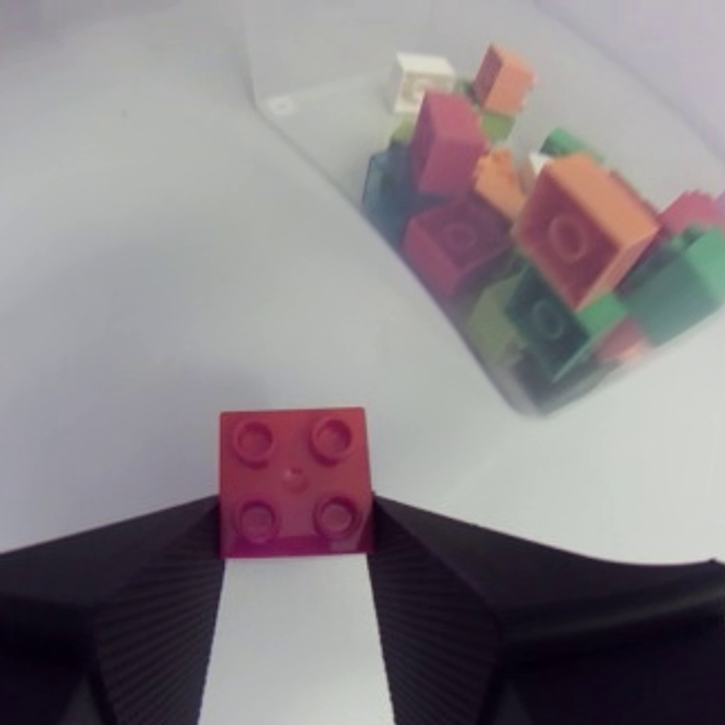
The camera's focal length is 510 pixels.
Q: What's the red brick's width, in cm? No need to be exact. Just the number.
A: 3
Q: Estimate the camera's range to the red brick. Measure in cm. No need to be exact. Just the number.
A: 10
